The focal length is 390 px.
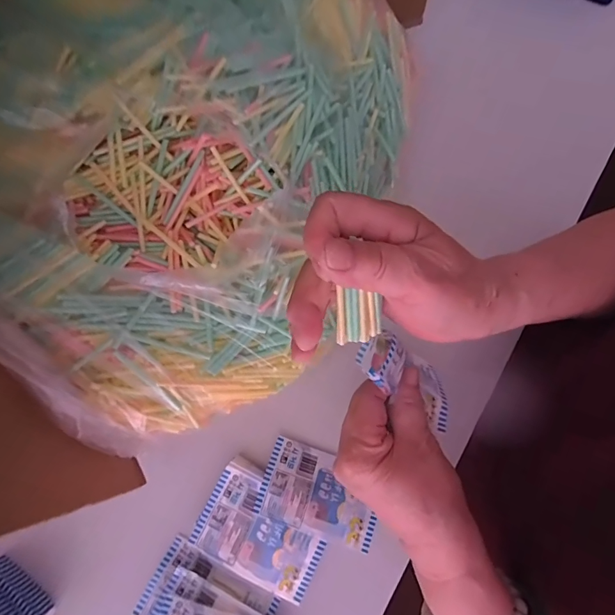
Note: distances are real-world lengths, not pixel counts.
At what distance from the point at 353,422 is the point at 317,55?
0.27 metres

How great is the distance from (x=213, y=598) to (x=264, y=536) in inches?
2.40

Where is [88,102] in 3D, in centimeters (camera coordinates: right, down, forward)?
(-15.5, -14.5, 27.8)

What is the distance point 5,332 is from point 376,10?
0.37 metres

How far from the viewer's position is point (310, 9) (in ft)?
1.02

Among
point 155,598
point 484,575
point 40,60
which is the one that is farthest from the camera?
point 155,598

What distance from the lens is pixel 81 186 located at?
11.20 inches

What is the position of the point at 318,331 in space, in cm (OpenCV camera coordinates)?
(0.6, 1.3, 21.3)

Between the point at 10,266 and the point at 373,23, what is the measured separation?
331mm

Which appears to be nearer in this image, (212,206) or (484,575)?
(484,575)

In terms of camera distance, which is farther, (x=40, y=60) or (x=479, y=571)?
(x=40, y=60)

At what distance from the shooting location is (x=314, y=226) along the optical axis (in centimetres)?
20.4

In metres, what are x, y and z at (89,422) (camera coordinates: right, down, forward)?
(-0.141, 0.075, 0.254)

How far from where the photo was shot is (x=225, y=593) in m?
0.32

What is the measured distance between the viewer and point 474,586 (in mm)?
228

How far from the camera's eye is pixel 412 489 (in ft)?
0.77

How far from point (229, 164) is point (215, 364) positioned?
0.15 meters

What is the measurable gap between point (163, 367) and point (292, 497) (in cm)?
15.9

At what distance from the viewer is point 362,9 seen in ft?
1.07

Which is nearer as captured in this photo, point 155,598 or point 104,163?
point 104,163

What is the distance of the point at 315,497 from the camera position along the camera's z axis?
33.4cm

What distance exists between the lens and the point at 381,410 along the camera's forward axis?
258 millimetres

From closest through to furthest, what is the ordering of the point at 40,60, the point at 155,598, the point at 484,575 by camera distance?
1. the point at 484,575
2. the point at 40,60
3. the point at 155,598
